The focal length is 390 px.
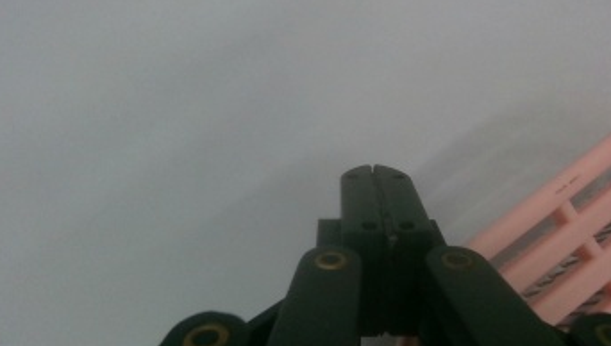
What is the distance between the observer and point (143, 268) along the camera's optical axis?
129mm

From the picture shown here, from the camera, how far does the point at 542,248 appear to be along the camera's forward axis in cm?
8.2

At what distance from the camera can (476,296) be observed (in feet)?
0.198

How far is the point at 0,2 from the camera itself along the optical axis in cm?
17.2

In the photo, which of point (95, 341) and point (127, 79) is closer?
point (95, 341)

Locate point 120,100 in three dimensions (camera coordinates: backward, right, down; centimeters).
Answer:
(-15.1, -6.9, -2.7)

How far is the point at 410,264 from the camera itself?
0.255ft

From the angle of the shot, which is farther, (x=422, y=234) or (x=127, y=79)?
(x=127, y=79)

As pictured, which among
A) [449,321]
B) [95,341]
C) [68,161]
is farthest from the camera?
[68,161]

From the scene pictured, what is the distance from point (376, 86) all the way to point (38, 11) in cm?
14.4

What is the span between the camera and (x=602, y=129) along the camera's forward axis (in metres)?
0.130

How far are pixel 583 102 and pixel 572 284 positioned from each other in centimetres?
8.6

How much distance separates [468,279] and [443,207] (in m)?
0.064

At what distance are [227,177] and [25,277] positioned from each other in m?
0.071

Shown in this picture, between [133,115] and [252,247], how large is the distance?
0.069m

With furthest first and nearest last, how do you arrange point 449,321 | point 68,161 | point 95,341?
point 68,161
point 95,341
point 449,321

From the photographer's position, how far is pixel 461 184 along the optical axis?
0.128m

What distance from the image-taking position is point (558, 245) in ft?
0.268

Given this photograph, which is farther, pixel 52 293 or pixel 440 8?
pixel 440 8

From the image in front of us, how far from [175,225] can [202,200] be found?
1.2 cm

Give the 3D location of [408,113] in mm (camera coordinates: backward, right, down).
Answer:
(-139, 37, -22)

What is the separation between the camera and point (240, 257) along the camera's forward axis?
0.416 ft

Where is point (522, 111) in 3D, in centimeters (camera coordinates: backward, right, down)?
(-13.5, 7.9, -2.2)
